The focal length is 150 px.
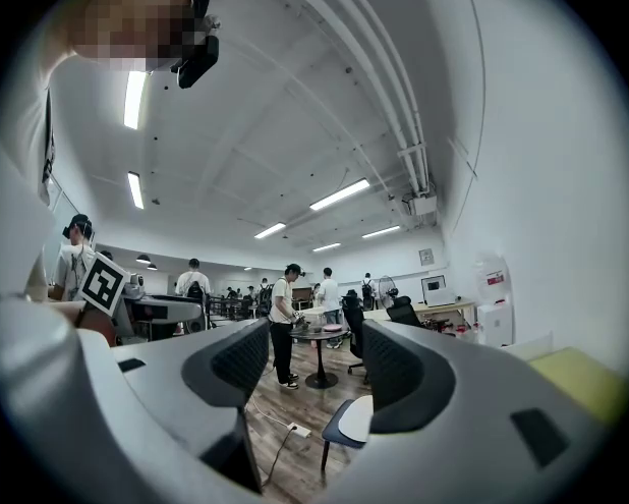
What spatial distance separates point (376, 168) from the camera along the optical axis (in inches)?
121.94

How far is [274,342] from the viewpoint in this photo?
1779 mm

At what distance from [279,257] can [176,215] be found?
415.4 cm

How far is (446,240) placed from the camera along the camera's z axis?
4.066 metres

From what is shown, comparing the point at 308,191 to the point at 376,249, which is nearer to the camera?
the point at 308,191

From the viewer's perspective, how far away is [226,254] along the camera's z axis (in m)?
4.935

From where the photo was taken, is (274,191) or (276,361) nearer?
(276,361)

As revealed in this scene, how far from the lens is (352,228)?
6073mm

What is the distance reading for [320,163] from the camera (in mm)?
3007

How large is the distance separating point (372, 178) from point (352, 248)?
380.8cm

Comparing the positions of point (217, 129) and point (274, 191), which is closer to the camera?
point (217, 129)

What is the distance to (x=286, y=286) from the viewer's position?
1925mm

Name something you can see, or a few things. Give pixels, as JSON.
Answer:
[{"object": "cushion", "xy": [359, 418]}]

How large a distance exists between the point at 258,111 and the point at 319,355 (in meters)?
3.868

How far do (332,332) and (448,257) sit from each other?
4.973 metres

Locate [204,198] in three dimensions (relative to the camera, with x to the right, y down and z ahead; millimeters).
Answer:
(-3198, -1549, 3729)

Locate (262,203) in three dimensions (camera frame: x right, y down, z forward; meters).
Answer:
(-1.556, -1.449, 4.293)

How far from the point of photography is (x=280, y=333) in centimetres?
180.0
